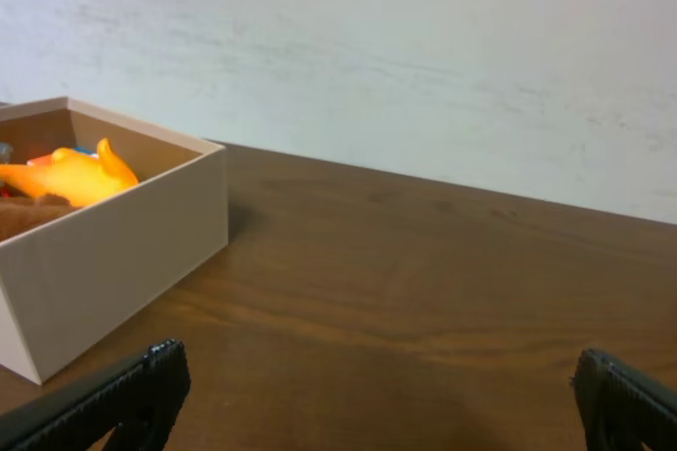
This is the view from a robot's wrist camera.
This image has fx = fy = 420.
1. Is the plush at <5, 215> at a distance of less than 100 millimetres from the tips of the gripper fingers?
no
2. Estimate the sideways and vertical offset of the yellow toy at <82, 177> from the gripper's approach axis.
246 millimetres left / 34 millimetres down
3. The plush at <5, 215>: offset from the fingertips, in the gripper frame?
240 millimetres left / 33 millimetres down / 169 millimetres forward
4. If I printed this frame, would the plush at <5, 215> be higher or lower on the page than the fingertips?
higher
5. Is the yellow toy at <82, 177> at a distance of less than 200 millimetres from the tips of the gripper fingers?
no
